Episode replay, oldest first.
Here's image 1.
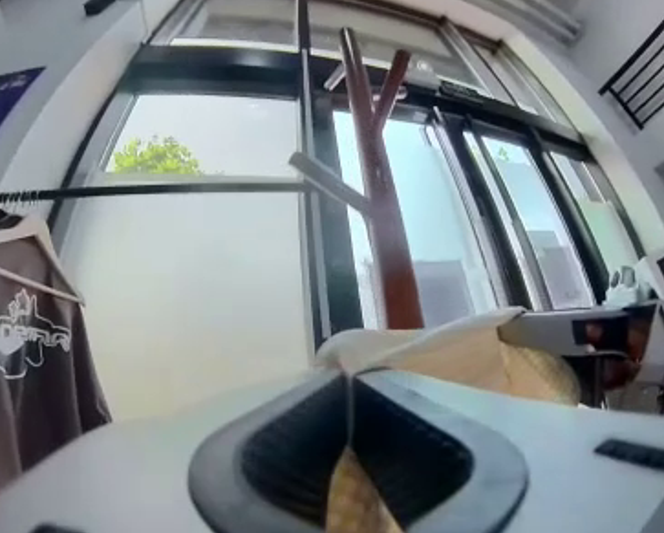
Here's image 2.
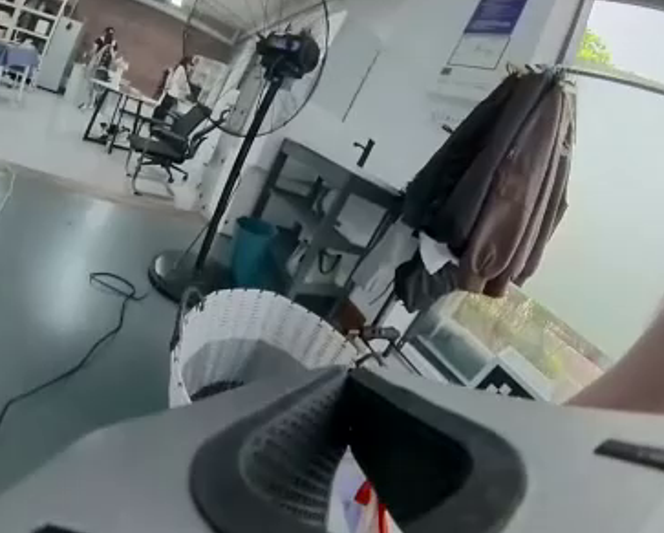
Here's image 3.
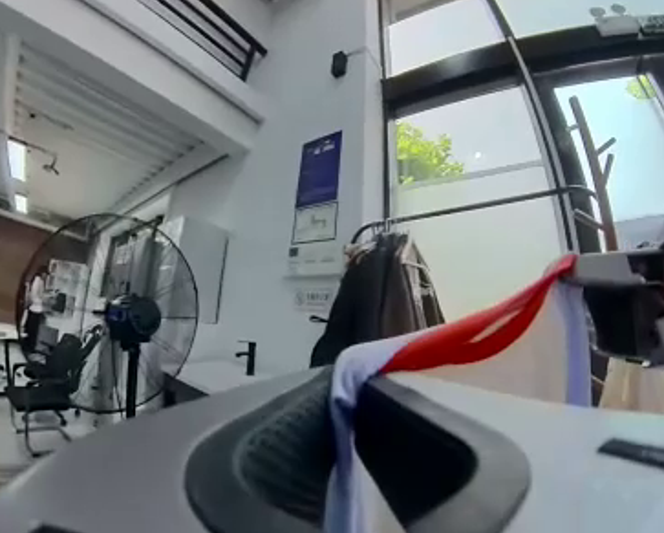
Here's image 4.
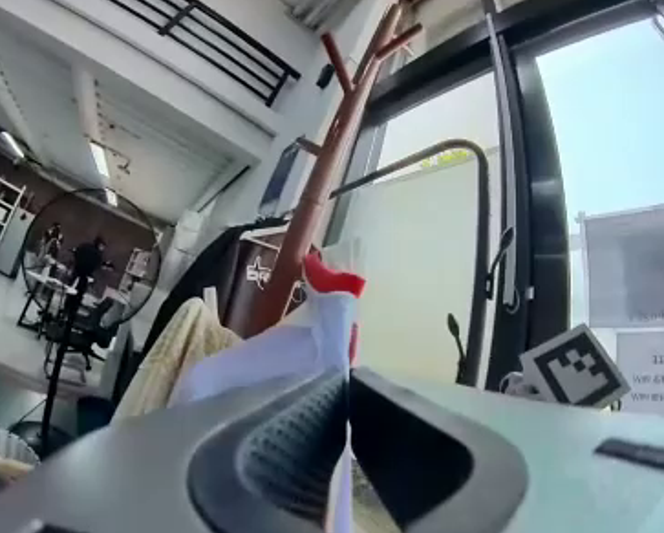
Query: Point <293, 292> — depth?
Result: 12.5 in
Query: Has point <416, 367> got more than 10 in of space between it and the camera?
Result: Yep
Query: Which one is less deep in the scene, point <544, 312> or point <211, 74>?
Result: Point <544, 312>
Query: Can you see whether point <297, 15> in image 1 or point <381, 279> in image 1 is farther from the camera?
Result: Point <297, 15> in image 1
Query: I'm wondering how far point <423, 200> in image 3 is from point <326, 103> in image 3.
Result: 35.9 in
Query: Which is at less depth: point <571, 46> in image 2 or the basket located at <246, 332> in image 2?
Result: The basket located at <246, 332> in image 2
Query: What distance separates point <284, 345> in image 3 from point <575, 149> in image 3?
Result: 73.2 in
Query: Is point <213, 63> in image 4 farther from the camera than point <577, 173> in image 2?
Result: Yep
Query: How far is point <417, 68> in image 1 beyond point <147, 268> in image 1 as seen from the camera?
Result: 21.8 in
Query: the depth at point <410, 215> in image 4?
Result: 46.5 in
